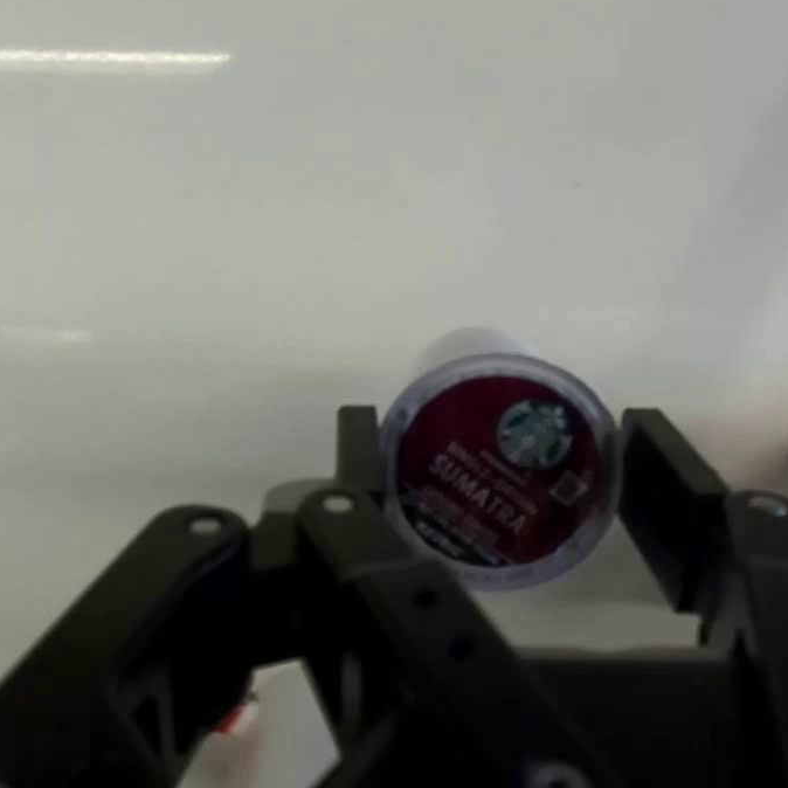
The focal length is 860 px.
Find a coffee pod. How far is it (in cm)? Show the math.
Pixel: (503, 472)
Edges: (402, 393), (599, 539)
Apparent span = sqrt((599 - 402)**2 + (539 - 393)**2) = 245 px
True span ~ 4.8 cm
Distance = focal length * true span / apparent span = 860 * 4.8 / 245 = 16.8 cm
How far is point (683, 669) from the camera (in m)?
0.09
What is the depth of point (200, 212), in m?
0.28
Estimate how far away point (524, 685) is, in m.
0.08
